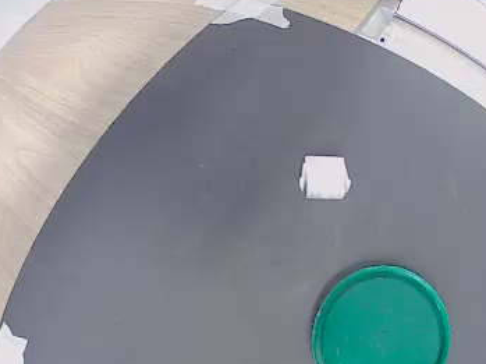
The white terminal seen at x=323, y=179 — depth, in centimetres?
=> about 23.8 centimetres
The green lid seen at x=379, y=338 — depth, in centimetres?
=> about 21.7 centimetres
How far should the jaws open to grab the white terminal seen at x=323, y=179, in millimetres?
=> about 31 millimetres
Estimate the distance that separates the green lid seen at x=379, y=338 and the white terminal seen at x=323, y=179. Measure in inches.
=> about 4.0 inches
